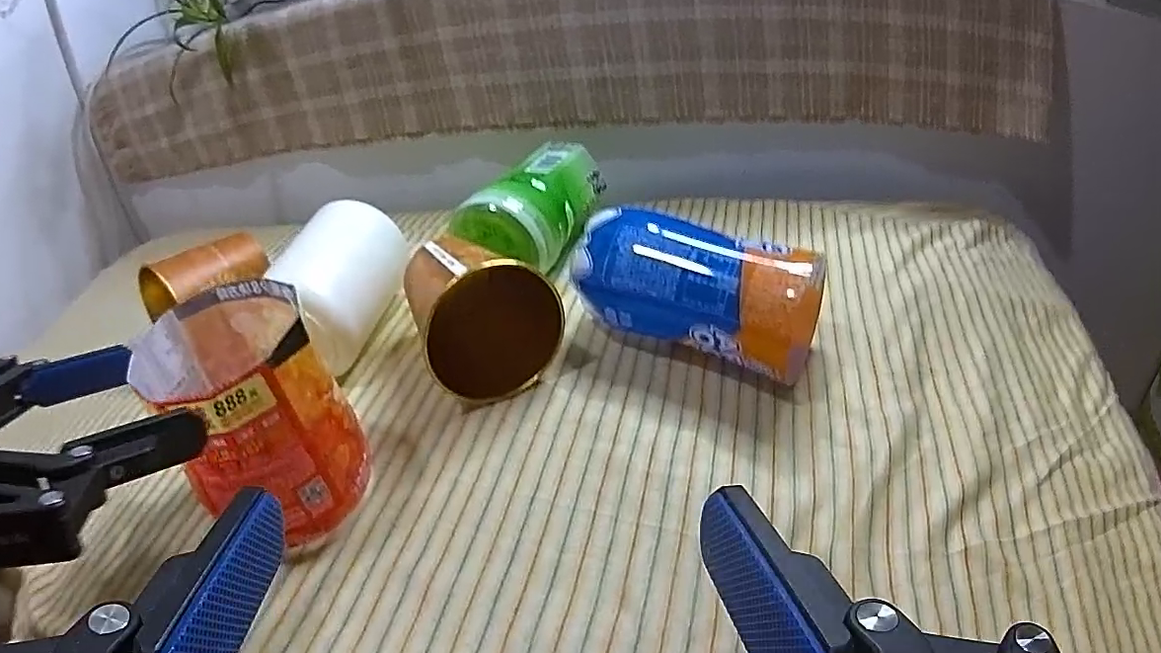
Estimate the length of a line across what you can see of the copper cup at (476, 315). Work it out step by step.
Real size ≈ 6.7 cm
Endpoints: (420, 333), (556, 291)
Size in the image = √((556 - 420)² + (333 - 291)²) = 142 px
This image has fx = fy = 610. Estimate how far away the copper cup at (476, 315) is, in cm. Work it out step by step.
Depth = focal length · real size / size in the image = 610 · 6.7 / 142 = 28.8 cm
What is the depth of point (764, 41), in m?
0.354
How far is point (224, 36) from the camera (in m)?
0.456
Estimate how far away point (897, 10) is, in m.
0.305
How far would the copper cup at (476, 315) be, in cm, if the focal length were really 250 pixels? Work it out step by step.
Depth = focal length · real size / size in the image = 250 · 6.7 / 142 = 11.8 cm
